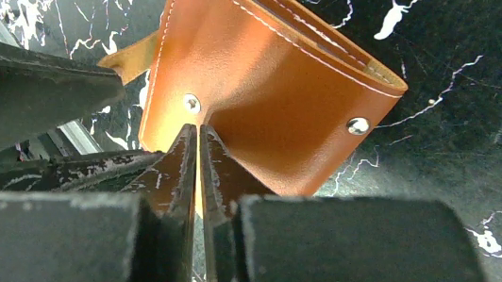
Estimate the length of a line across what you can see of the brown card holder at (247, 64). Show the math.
Actual span ~ 8.1 cm
Edge pixels: (159, 29), (341, 163)
Span in the image = sqrt((341 - 159)**2 + (163 - 29)**2) = 226 px
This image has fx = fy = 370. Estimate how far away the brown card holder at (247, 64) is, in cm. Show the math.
Distance = focal length * actual span / span in the image = 370 * 8.1 / 226 = 13.3 cm
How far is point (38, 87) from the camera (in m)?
0.112
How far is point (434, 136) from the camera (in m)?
0.106
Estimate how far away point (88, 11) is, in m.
0.209
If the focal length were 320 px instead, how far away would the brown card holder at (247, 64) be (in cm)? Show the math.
Distance = focal length * actual span / span in the image = 320 * 8.1 / 226 = 11.5 cm
